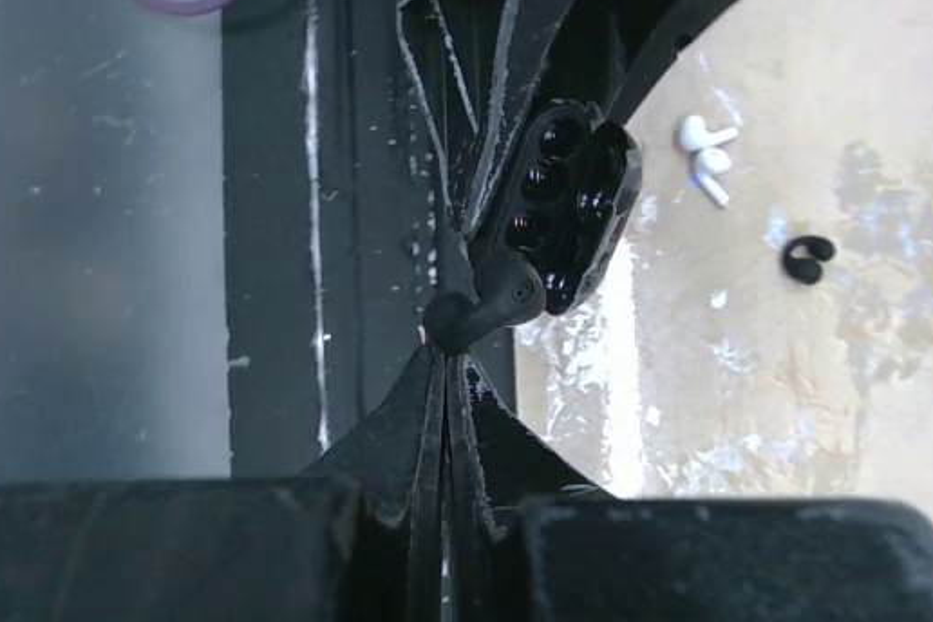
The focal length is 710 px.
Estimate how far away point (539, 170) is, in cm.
22.4
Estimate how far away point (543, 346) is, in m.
0.375
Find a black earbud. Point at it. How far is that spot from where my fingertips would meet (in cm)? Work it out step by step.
Where the fingertips would meet: at (447, 357), depth ≈ 14.9 cm
Black earbud: at (807, 270), depth ≈ 36.3 cm
Ahead = object depth - fingertip depth = 36.3 - 14.9 = 21.4 cm
Right of the fingertips ≈ 18.3 cm
Down from the fingertips ≈ -1.9 cm
Total distance = sqrt(ahead^2 + right^2 + down^2) = sqrt(21.4^2 + 18.3^2 + (-1.9)^2) = 28.2 cm
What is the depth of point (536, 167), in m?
0.221
